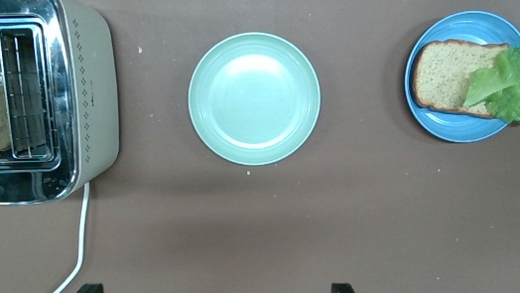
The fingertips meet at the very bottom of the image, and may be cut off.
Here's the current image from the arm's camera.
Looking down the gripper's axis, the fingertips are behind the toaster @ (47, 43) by 0.252 m.
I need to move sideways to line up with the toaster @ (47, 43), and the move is 0.198 m left.
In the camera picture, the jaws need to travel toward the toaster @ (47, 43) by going up.
